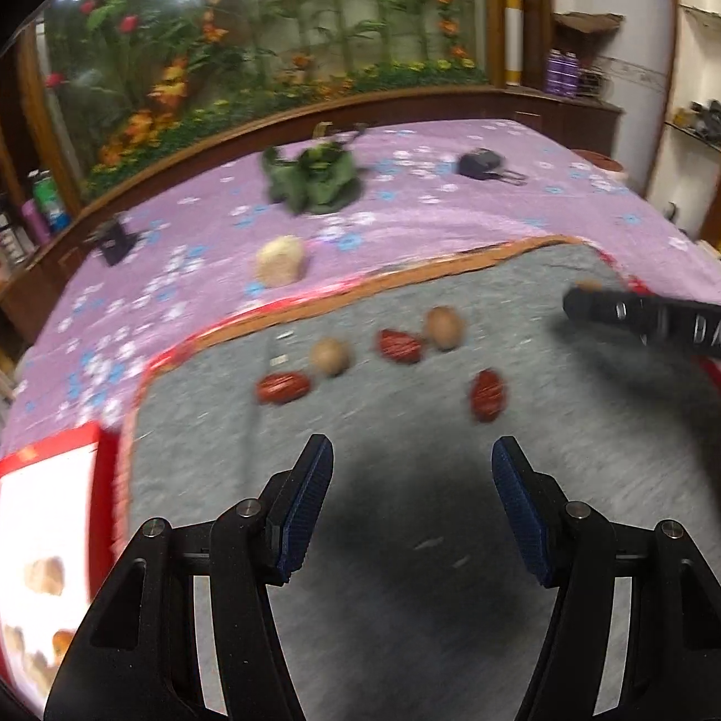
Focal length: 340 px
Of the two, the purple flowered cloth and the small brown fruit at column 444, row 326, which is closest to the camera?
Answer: small brown fruit
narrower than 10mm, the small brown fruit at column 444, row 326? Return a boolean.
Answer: False
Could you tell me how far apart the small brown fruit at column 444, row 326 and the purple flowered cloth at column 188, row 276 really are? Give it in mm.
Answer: 277
